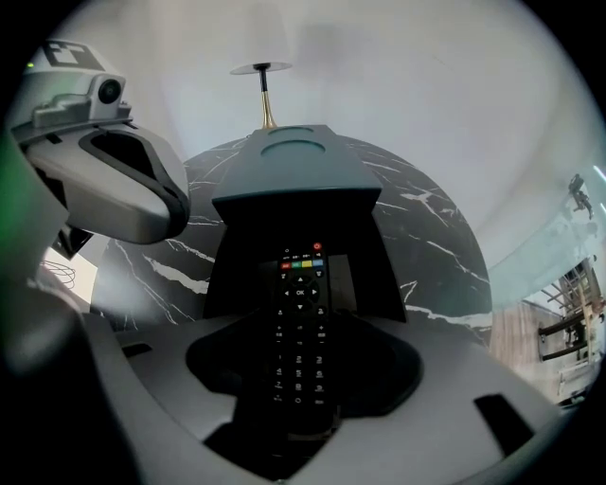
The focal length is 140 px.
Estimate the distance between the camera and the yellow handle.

No yellow handle in view, so I can't say.

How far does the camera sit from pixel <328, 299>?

About 9.6 centimetres

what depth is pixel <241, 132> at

About 49.8 centimetres

